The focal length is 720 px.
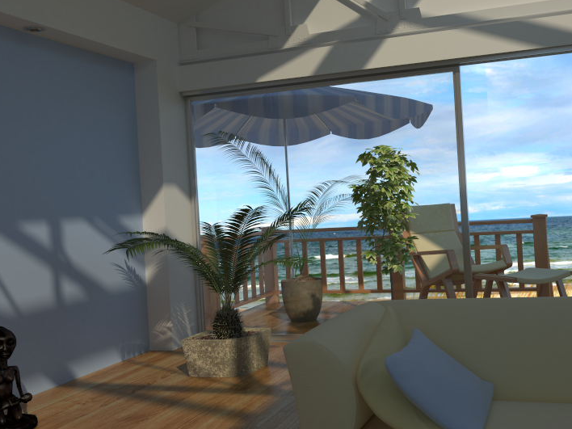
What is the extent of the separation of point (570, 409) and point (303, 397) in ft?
2.84

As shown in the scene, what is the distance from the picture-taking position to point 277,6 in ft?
18.0

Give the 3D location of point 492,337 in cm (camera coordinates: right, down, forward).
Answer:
(74, 44, 256)

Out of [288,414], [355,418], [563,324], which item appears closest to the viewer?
[355,418]

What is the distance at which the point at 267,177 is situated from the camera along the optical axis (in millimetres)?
5596

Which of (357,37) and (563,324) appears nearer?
(563,324)

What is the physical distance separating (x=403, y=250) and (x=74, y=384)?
7.37ft

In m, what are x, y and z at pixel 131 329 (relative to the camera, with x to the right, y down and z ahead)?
(-1.14, 0.84, 5.33)

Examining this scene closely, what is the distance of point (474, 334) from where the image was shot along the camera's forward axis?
2582 millimetres

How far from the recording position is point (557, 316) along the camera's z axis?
8.29ft

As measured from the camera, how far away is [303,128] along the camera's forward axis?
5.47 metres

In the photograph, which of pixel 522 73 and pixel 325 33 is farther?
pixel 522 73

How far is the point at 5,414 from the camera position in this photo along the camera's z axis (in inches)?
157

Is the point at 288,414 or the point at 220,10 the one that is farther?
the point at 220,10

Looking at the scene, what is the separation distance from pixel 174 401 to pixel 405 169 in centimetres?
208

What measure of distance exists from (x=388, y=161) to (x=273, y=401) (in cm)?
165

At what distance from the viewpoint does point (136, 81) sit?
5514 mm

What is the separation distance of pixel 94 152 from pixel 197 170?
3.31 feet

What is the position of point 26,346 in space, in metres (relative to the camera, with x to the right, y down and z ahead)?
(-1.54, 0.79, 4.33)

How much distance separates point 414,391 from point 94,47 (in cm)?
371

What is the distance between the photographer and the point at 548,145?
10.9 m

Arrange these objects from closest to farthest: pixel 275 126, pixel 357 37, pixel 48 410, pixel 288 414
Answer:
pixel 288 414 → pixel 48 410 → pixel 357 37 → pixel 275 126

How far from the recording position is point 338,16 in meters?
5.31
